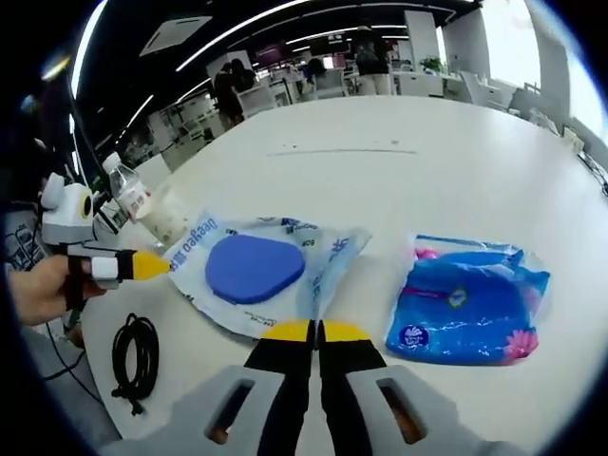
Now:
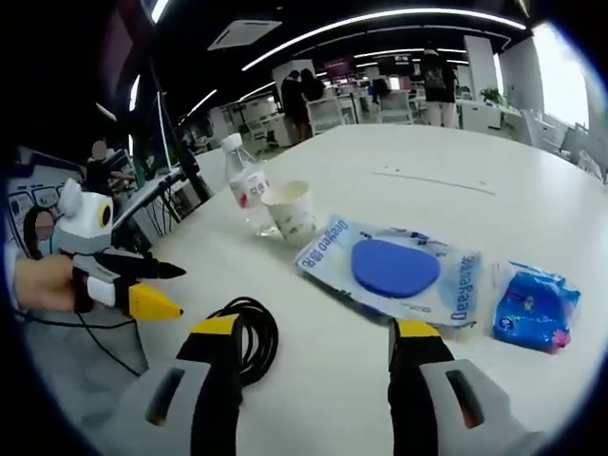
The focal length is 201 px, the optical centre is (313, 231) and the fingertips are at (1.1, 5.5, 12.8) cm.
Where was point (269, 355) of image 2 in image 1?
[148, 373]
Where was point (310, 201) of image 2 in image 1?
[173, 205]
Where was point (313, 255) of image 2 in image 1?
[178, 257]
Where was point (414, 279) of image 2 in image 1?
[267, 279]
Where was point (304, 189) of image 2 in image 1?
[165, 193]
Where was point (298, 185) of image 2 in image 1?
[166, 190]
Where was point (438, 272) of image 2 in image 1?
[302, 267]
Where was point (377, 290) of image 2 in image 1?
[224, 295]
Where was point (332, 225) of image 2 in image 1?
[200, 224]
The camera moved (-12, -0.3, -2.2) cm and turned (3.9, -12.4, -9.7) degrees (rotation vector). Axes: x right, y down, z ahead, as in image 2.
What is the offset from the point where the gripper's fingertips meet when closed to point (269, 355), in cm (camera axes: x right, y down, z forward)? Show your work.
Match in image 1: (148, 373)
Lens distortion: too large to triangulate
Depth ≈ 16.9 cm
Right of the camera ≈ -4.4 cm
Down from the camera ≈ 12.3 cm
From the fingertips = (right, down, depth) − fingertips = (-4.4, 12.3, 16.9) − (1.1, 5.5, 12.8) = (-5.5, 6.8, 4.1) cm
Between the fingers? no
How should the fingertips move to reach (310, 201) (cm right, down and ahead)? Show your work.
Match in image 1: (173, 205)
Lens distortion: too large to triangulate
Depth ≈ 26.7 cm
Right of the camera = (x − centre x) × depth ÷ focal length = (310 − 313) × 26.7 ÷ 201 = -0.4 cm
Down from the camera = (y − centre y) × depth ÷ focal length = (201 − 231) × 26.7 ÷ 201 = -4.0 cm
From the fingertips = (right, down, depth) − fingertips = (-0.4, -4.0, 26.7) − (1.1, 5.5, 12.8) = (-1.5, -9.5, 13.9) cm
Between the fingers? no
